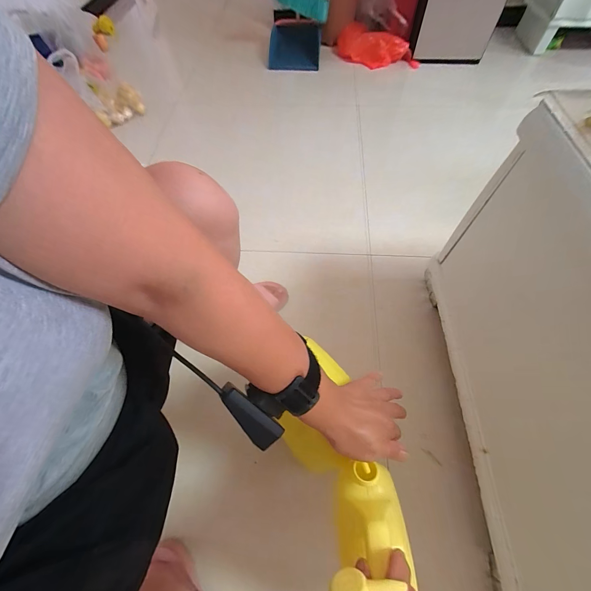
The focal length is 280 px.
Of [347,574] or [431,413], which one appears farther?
[431,413]

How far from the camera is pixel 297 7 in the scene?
126.1 centimetres

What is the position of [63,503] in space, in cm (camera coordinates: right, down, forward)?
(-22.8, 20.5, 27.7)

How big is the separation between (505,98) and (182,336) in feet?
4.999

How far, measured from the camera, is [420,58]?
51.07 inches

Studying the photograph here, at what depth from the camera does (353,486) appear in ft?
1.038

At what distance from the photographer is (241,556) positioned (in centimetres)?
50.8

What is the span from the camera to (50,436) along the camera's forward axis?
0.172 metres

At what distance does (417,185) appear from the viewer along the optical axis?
1.133 metres

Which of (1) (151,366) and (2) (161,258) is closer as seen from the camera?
(2) (161,258)

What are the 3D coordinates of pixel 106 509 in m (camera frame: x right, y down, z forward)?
(-0.201, 0.227, 0.299)

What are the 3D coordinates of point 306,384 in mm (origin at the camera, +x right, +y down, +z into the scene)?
(10, 81, 255)

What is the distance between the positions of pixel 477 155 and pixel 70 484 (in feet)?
4.507

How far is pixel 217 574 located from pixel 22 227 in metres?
0.636

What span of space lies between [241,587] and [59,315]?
58.5cm

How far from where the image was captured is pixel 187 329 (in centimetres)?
20.4

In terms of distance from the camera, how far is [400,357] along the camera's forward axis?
67.9cm

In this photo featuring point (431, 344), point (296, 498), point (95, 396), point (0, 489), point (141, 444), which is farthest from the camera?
point (431, 344)

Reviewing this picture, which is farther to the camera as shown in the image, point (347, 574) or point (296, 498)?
point (296, 498)

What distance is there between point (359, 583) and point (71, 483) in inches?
11.28

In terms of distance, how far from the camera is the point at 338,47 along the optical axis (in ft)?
4.498

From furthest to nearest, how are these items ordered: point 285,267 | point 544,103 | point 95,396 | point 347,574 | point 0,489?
1. point 285,267
2. point 544,103
3. point 95,396
4. point 347,574
5. point 0,489

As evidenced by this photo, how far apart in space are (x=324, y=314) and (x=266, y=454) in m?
0.347
